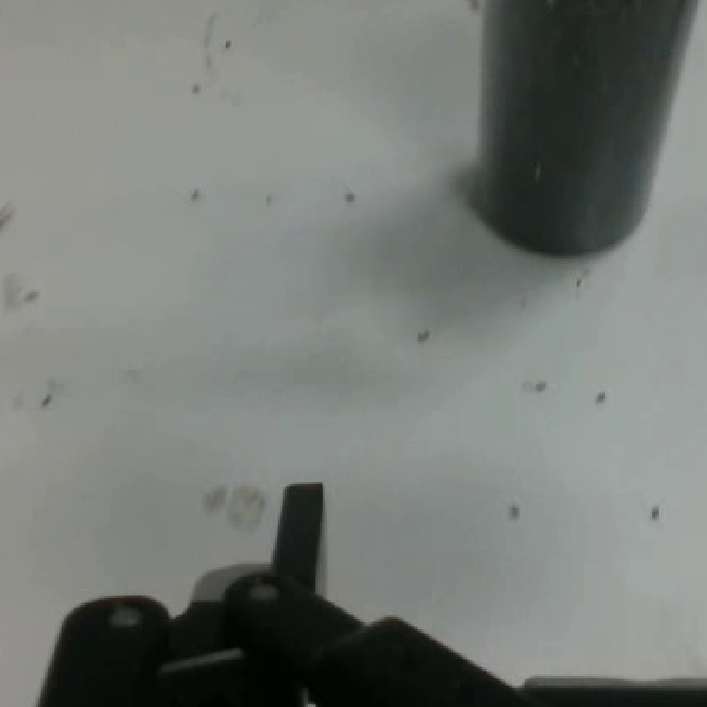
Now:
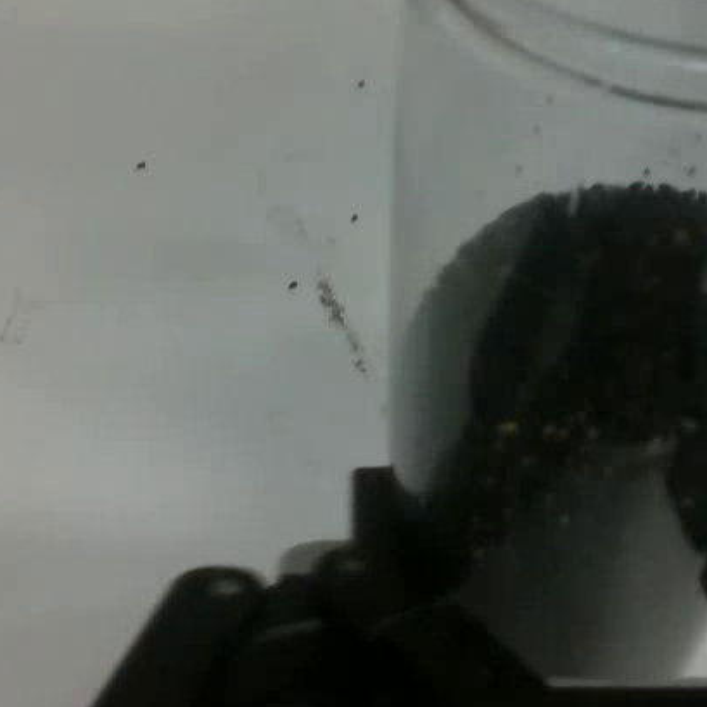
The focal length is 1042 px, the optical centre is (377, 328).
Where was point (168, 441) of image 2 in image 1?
[366, 80]
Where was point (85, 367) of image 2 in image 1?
[312, 36]
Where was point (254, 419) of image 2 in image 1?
[420, 68]
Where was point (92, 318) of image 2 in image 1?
[314, 7]
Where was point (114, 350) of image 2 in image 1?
[330, 26]
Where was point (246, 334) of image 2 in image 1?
[414, 17]
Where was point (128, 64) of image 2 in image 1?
out of view
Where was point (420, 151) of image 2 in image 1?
out of view
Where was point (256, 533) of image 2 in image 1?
[421, 130]
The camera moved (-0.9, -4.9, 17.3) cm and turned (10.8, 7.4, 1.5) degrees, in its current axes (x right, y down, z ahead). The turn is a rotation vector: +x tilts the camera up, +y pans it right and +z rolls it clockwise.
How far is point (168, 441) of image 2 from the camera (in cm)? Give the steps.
Same point in image 1: (366, 80)
Lens distortion: small
With the camera's turn undone = (366, 80) rotated by (-10.8, -7.4, -1.5) degrees = (228, 282)
Parallax in y = 282 - 441 = -159 px
Pixels from centre = 282 - 328 = -46 px
Depth = (focal length * move down - pixels from centre * move ahead) / parallax = (1042 * (-4.9) - (-46) * 17.3) / (-159) = (-5105.8 - (-795.8)) / (-159) = -4310 / (-159) = 27.1 cm
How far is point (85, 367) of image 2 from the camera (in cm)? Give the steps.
Same point in image 1: (312, 36)
Lens distortion: small
With the camera's turn undone = (312, 36) rotated by (-10.8, -7.4, -1.5) degrees = (174, 240)
Parallax in y = 240 - 367 = -127 px
Pixels from centre = 240 - 328 = -88 px
Depth = (focal length * move down - pixels from centre * move ahead) / parallax = (1042 * (-4.9) - (-88) * 17.3) / (-127) = (-5105.8 - (-1522.4)) / (-127) = -3583.4 / (-127) = 28.2 cm
